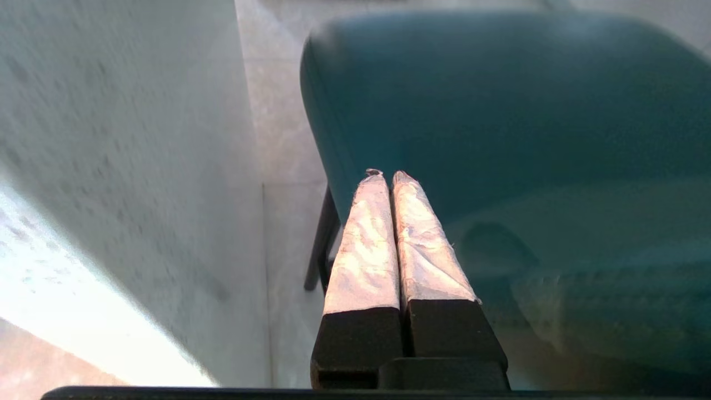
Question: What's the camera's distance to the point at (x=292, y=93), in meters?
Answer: The distance between the lens and the point at (x=292, y=93) is 1.293 meters.

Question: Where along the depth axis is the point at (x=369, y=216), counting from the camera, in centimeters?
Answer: Relative to the camera, the point at (x=369, y=216) sits at a depth of 11.4 centimeters.

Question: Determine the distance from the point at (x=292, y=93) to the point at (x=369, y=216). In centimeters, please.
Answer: Straight-line distance, the point at (x=292, y=93) to the point at (x=369, y=216): 126.7 centimeters.

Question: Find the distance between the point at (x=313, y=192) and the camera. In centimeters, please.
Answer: From the viewpoint of this photo, the point at (x=313, y=192) is 103.9 centimeters away.

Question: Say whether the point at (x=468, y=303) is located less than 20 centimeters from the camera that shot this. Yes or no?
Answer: Yes.

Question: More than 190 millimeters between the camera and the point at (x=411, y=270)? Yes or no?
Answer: No.

